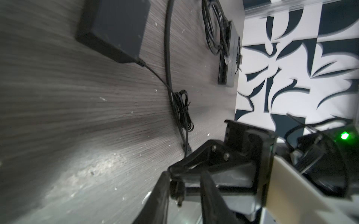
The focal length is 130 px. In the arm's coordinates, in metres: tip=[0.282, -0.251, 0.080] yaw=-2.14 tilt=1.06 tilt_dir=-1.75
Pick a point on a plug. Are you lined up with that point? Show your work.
Plug: at (177, 193)
Spot straight below the gripper: (126, 155)
Error right in the image ≈ -0.004 m
Error up in the image ≈ -0.009 m
Image right, in the arm's axes = (cos(yaw), sin(yaw)) = (cos(-2.14), sin(-2.14)) = (-0.539, -0.842)
Image up, in the arm's axes = (-sin(yaw), cos(yaw)) = (0.842, -0.539)
Move = error right · image right + error up · image up = -0.004 · (-0.539, -0.842) + (-0.009) · (0.842, -0.539) = (-0.005, 0.008) m
New position = tip + move = (0.282, -0.251) + (-0.005, 0.008) = (0.277, -0.243) m
Length of the move = √((-0.005)² + 0.008²) = 0.009 m
Lined up (within 0.02 m)? 0.009 < 0.02, so yes
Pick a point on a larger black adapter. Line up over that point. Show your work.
Larger black adapter: at (116, 29)
Spot straight below the gripper: (126, 155)
Error right in the image ≈ -0.021 m
Error up in the image ≈ 0.100 m
Image right, in the arm's axes = (cos(yaw), sin(yaw)) = (cos(-2.14), sin(-2.14)) = (-0.539, -0.842)
Image up, in the arm's axes = (-sin(yaw), cos(yaw)) = (0.842, -0.539)
Move = error right · image right + error up · image up = -0.021 · (-0.539, -0.842) + 0.100 · (0.842, -0.539) = (0.096, -0.036) m
New position = tip + move = (0.282, -0.251) + (0.096, -0.036) = (0.378, -0.287) m
Length of the move = √(0.096² + (-0.036)²) = 0.103 m
Lined up before moving (within 0.02 m)? 0.103 ≥ 0.02, so no
